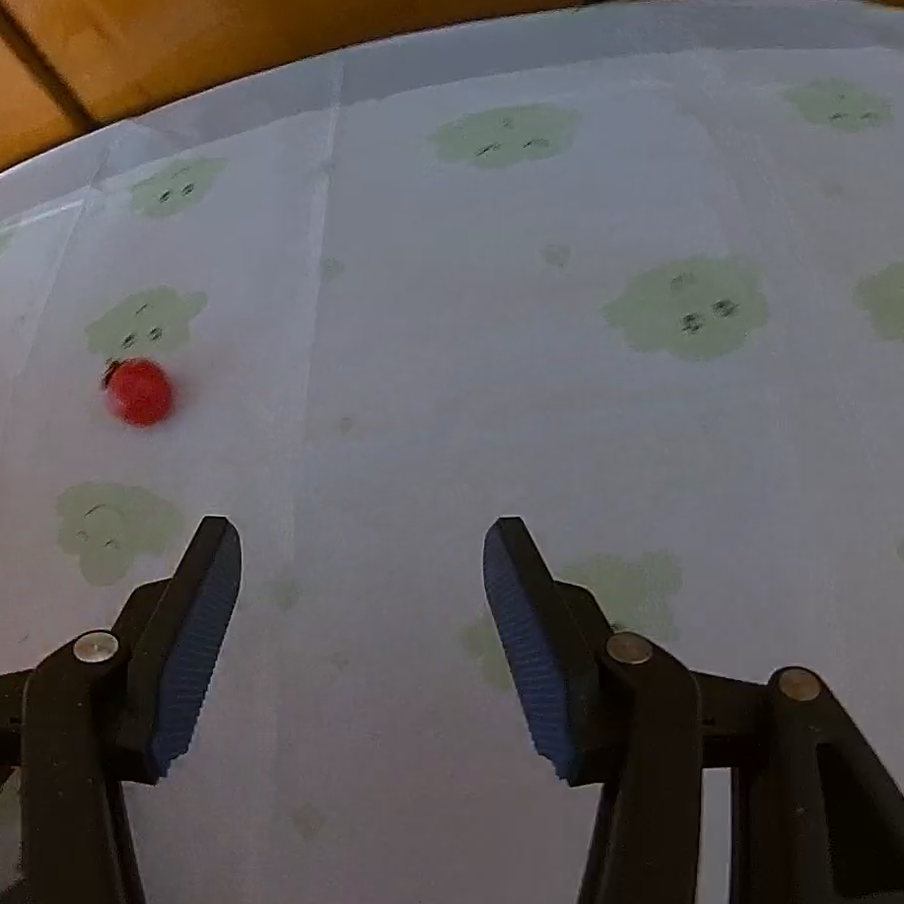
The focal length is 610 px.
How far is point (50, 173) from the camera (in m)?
0.378
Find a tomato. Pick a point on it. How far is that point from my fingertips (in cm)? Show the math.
Where the fingertips would meet: pixel (367, 535), depth ≈ 12.9 cm
Tomato: pixel (140, 391), depth ≈ 22.9 cm
Forward = object depth − fingertip depth = 22.9 − 12.9 = 10.0 cm
Right of the fingertips ≈ -8.9 cm
Down from the fingertips ≈ -2.7 cm
Total distance = √(forward² + right² + down²) = √(10.0² + (-8.9)² + (-2.7)²) = 13.7 cm
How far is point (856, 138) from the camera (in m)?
0.199
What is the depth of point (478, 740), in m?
0.149
